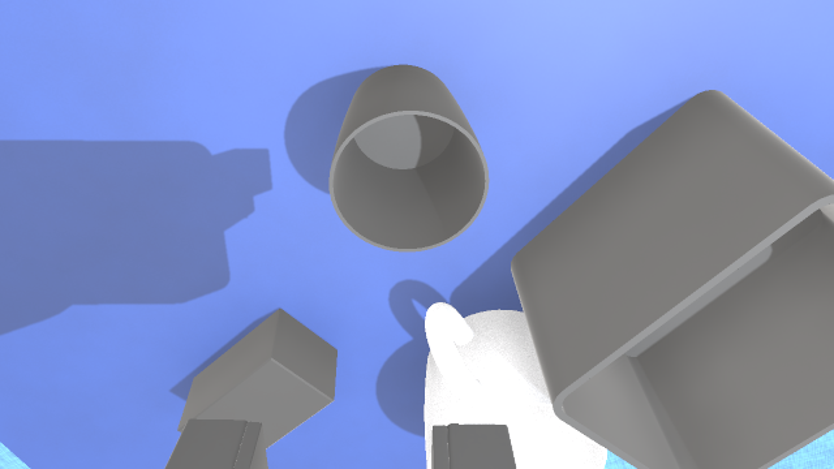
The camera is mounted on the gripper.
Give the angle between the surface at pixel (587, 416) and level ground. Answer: 90 deg
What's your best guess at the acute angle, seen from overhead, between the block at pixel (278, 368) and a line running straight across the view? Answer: 42 deg
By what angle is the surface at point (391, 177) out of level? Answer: 84 deg
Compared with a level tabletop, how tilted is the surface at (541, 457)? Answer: 87 deg
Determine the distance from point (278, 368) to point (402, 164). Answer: 102 mm
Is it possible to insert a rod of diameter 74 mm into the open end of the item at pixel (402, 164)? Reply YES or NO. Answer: NO
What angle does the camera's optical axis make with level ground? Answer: 57 deg
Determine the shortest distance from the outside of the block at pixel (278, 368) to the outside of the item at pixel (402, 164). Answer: 86 mm
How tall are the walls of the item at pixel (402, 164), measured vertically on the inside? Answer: 51 mm
